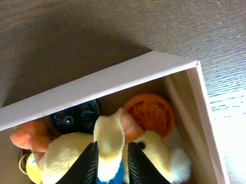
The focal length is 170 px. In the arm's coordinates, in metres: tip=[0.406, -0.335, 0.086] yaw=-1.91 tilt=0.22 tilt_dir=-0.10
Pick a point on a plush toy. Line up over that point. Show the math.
Plush toy: pixel (109, 138)
Going straight down, the gripper lands at: (113, 143)
Gap right in the picture ≈ -0.003 m
Gap up in the picture ≈ 0.003 m
Picture right, in the arm's axes = (cos(yaw), sin(yaw)) = (cos(-1.91), sin(-1.91)) = (-0.333, -0.943)
Picture up, in the arm's axes = (-sin(yaw), cos(yaw)) = (0.943, -0.333)
Move = gap right × picture right + gap up × picture up = -0.003 × (-0.333, -0.943) + 0.003 × (0.943, -0.333) = (0.004, 0.002) m
New position = tip + move = (0.406, -0.335) + (0.004, 0.002) = (0.410, -0.333) m
Distance to move = √(0.004² + 0.002²) = 0.004 m
Lined up already (within 0.02 m)? 0.004 < 0.02, so yes
